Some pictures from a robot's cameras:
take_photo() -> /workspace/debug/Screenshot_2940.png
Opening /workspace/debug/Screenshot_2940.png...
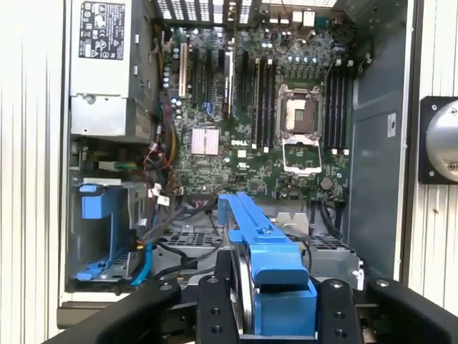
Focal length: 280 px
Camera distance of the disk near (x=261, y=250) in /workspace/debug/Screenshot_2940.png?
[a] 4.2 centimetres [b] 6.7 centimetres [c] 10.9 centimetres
[c] 10.9 centimetres
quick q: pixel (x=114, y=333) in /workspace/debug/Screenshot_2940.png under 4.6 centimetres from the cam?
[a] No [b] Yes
[a] No
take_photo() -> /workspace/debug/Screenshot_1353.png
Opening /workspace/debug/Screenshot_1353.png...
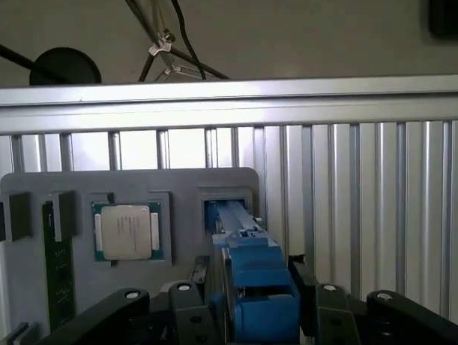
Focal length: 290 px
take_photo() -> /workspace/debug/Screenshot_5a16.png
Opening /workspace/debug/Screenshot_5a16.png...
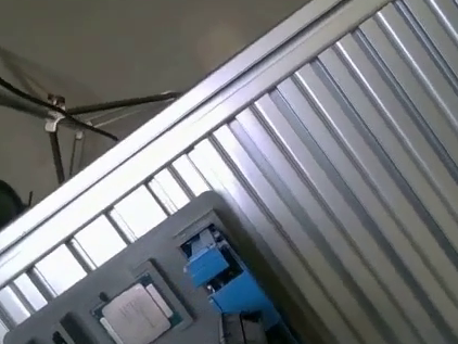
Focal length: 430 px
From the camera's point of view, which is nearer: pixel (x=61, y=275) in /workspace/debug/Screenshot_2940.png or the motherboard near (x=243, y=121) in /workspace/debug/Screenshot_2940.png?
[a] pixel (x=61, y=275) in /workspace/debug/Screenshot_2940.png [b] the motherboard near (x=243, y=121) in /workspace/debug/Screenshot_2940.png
[a] pixel (x=61, y=275) in /workspace/debug/Screenshot_2940.png
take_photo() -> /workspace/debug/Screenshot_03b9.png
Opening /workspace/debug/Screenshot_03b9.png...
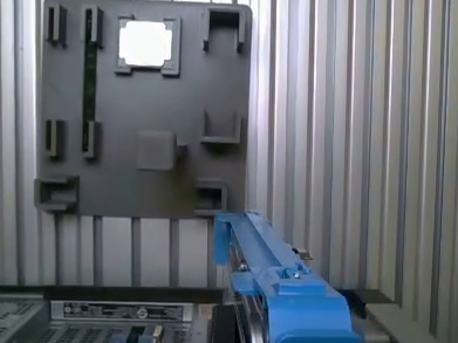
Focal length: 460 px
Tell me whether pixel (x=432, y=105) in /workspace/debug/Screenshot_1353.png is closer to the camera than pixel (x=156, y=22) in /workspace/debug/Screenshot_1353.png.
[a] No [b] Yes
[b] Yes
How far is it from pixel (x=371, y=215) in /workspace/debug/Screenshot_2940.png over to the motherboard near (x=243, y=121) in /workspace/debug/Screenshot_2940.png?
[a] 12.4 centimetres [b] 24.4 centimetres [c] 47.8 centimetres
[b] 24.4 centimetres
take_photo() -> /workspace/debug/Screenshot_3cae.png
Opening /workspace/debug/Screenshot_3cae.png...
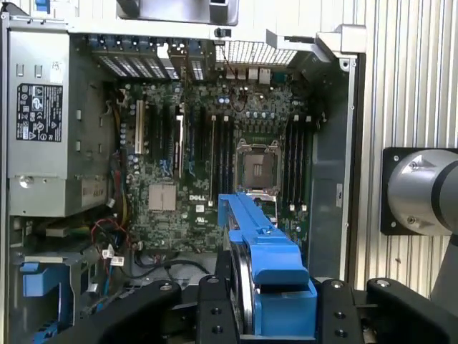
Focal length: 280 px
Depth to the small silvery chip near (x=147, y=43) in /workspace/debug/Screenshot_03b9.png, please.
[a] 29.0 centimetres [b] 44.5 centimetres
[b] 44.5 centimetres
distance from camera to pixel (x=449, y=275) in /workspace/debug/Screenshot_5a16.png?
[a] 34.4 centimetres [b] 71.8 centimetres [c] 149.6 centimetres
[a] 34.4 centimetres
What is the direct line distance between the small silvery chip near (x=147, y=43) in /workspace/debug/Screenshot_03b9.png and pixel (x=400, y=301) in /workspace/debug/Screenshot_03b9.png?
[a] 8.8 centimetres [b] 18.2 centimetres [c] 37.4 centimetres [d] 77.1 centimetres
[c] 37.4 centimetres
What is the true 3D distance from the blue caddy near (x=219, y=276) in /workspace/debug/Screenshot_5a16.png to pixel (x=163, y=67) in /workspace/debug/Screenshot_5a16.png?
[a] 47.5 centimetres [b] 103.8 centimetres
[b] 103.8 centimetres
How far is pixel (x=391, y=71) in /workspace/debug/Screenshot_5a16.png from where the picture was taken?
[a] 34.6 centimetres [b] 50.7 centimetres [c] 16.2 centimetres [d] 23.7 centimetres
[a] 34.6 centimetres
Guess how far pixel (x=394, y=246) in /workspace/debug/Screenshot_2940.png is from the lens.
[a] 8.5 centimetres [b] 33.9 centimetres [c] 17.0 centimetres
[b] 33.9 centimetres
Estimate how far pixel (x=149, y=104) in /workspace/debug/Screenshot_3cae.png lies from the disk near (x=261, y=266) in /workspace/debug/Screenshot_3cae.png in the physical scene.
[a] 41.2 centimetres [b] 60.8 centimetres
[a] 41.2 centimetres
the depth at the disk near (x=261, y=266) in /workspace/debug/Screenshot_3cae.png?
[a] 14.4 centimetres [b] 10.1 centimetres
[b] 10.1 centimetres
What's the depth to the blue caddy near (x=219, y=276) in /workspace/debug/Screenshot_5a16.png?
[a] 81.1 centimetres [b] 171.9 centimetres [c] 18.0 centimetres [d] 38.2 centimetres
[c] 18.0 centimetres
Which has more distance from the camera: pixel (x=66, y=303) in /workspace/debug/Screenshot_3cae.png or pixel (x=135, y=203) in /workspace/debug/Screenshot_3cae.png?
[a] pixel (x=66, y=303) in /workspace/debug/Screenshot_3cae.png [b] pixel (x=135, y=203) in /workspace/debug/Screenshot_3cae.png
[b] pixel (x=135, y=203) in /workspace/debug/Screenshot_3cae.png
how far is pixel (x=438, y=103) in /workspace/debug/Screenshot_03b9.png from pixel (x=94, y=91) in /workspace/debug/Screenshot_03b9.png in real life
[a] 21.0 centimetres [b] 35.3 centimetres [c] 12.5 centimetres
[b] 35.3 centimetres
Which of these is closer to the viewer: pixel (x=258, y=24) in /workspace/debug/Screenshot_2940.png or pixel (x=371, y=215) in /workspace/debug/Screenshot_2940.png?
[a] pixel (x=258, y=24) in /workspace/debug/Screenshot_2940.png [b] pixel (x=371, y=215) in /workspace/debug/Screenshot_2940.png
[b] pixel (x=371, y=215) in /workspace/debug/Screenshot_2940.png
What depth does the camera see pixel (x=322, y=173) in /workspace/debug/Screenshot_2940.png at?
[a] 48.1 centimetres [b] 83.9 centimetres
[a] 48.1 centimetres
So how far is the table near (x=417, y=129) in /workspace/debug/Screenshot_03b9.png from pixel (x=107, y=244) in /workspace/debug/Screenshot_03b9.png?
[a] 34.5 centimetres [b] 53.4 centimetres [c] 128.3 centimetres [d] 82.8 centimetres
[a] 34.5 centimetres
